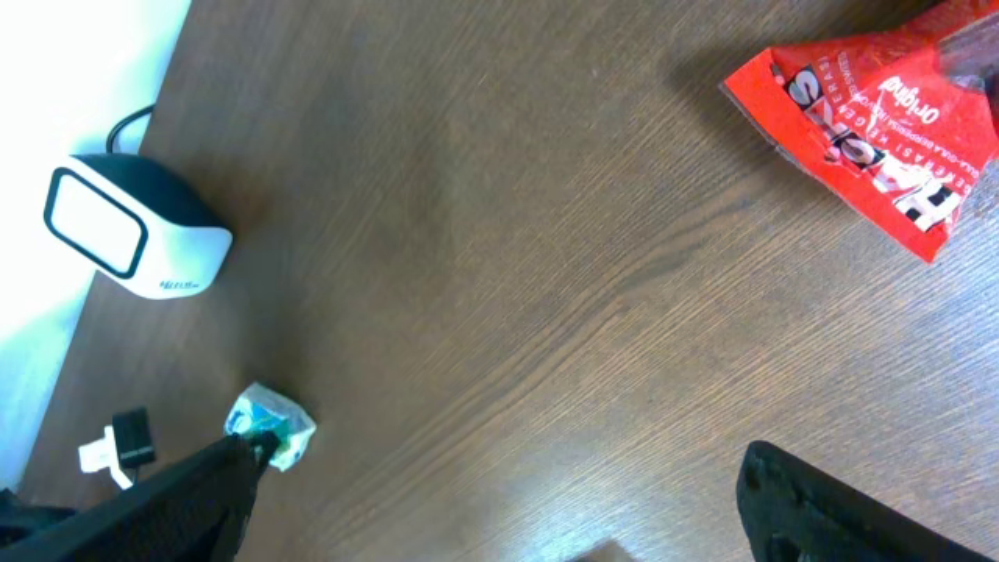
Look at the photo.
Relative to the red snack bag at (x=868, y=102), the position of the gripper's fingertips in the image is lower.
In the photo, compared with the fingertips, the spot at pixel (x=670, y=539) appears lower.
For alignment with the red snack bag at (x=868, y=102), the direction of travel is right.
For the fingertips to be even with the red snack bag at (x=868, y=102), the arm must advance 0.149 m.
